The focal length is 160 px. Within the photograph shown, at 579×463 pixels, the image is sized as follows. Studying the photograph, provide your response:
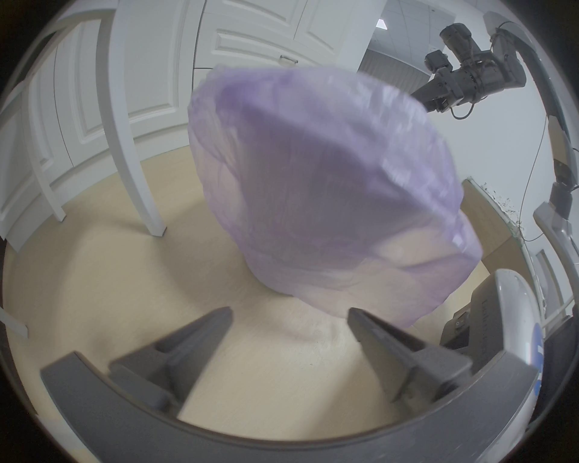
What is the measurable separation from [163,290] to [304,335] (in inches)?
9.21

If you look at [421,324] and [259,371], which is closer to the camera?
[259,371]

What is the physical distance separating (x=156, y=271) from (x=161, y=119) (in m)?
0.451

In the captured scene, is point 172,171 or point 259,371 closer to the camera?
point 259,371

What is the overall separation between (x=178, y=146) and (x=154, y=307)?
20.83 inches

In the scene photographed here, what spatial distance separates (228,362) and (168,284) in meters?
0.152

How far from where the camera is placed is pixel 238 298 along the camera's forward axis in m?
0.228

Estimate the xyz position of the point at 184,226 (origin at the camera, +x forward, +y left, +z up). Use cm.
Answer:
(27.8, 20.9, 1.2)

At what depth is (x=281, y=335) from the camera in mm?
210

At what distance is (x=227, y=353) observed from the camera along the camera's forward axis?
0.174 meters

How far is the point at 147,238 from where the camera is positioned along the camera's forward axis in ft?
0.778

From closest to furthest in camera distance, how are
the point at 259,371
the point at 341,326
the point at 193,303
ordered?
the point at 259,371, the point at 193,303, the point at 341,326

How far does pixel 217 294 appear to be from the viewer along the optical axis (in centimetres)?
22.3

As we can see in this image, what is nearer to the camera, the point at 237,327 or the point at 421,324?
the point at 237,327

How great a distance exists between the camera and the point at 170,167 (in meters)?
0.378

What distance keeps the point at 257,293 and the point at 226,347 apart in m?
0.096

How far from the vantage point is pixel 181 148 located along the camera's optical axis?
0.450m

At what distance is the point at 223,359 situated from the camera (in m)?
0.168

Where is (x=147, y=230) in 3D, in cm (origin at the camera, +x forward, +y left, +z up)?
(24.6, 28.4, 0.2)

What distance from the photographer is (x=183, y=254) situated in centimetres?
24.4

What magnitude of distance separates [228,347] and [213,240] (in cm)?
18.6

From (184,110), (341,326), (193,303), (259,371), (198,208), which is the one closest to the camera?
(259,371)

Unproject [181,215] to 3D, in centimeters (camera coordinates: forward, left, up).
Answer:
(29.0, 22.9, 3.5)
